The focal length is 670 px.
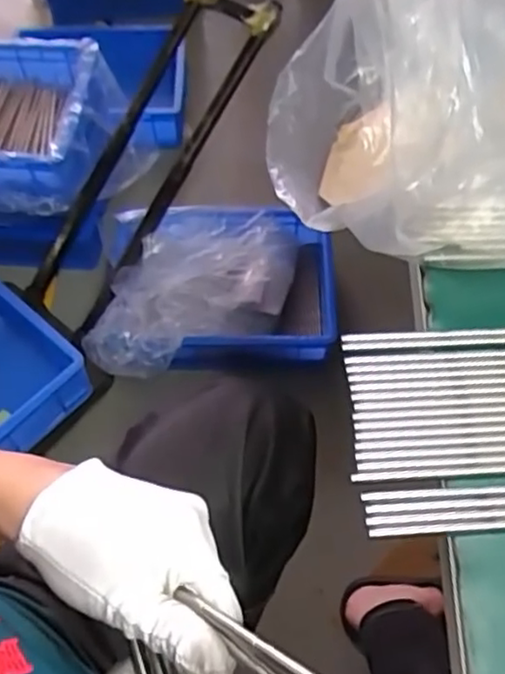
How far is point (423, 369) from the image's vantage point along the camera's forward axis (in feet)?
1.341

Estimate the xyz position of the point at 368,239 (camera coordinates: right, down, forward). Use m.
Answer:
(0.075, -0.063, 0.430)

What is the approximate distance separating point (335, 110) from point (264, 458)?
0.300 metres

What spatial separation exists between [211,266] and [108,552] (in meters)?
0.887

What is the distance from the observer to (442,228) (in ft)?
1.481

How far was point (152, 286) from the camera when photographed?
3.636 feet

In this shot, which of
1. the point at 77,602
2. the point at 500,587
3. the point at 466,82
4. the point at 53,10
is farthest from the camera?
the point at 53,10

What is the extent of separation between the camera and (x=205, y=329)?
3.768ft

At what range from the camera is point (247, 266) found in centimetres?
116.3

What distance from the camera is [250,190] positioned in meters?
1.636

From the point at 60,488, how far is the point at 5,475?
0.098 feet

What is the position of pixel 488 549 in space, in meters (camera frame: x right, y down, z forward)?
(0.125, 0.113, 0.358)

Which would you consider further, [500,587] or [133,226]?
[133,226]

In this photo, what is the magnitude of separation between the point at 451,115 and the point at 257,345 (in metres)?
0.803

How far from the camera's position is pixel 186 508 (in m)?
0.303

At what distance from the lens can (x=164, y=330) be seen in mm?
1107

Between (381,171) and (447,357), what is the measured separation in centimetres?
12.1

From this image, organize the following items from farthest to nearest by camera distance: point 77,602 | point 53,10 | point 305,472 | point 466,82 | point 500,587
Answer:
point 53,10, point 305,472, point 466,82, point 500,587, point 77,602

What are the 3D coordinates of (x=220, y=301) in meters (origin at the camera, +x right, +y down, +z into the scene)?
(-0.055, -0.062, 1.156)

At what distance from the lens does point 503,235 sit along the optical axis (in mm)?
450

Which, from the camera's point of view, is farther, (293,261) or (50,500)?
(293,261)

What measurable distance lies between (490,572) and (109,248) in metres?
0.931

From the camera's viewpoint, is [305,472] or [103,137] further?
[103,137]
